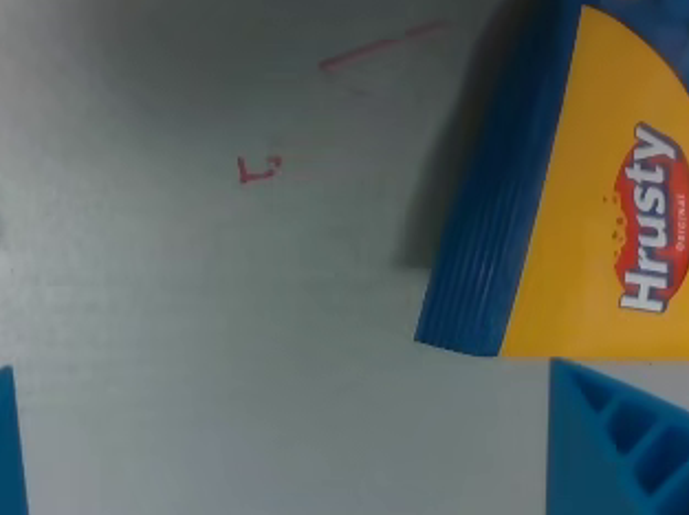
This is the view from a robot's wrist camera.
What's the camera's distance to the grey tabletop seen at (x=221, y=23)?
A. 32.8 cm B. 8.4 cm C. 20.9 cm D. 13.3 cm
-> A
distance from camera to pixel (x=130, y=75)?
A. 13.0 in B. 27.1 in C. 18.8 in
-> A
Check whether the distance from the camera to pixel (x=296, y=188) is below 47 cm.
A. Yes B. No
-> A
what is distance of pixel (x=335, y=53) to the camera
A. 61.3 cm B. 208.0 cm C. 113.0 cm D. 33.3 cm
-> D
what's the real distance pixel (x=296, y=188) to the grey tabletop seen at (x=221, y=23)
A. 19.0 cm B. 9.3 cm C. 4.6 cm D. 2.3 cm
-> C
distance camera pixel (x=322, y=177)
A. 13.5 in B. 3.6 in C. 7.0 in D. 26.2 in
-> A
